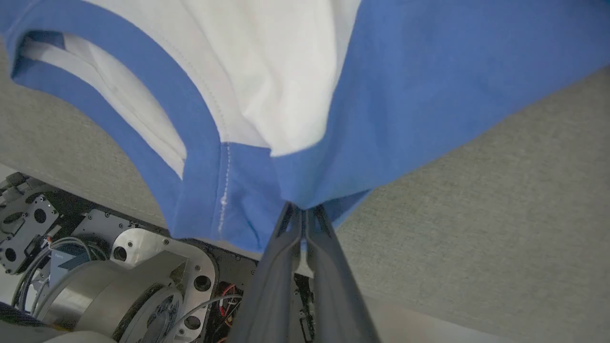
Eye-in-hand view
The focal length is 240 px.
The range from the camera to the spot at column 557, row 217 is 11.7 cm.
In camera coordinates, the spot at column 132, row 138 has a depth of 12.5 cm.
As the crow flies, the spot at column 132, row 138 to the spot at column 528, row 226 is 21.4 cm.
From where the picture was taken, the spot at column 563, row 150 is about 11.0 cm away.
The z-distance from the camera to the spot at column 528, row 226 is 11.7 cm.
The estimated distance from the spot at column 563, row 150 to the spot at column 118, row 120 is 22.9 cm.
